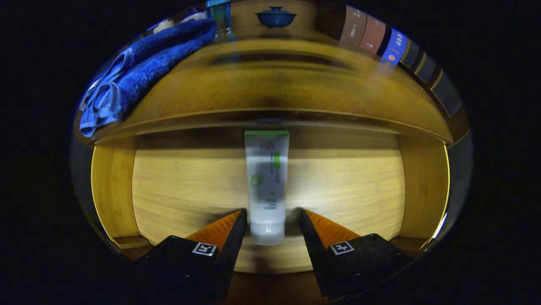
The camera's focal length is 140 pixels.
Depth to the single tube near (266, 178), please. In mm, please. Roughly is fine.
Approximately 138 mm
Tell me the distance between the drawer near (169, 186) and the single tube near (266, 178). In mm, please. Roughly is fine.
Approximately 144 mm
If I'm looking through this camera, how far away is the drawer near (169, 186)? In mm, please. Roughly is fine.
Approximately 152 mm
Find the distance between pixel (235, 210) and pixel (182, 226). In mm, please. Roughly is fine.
Approximately 91 mm
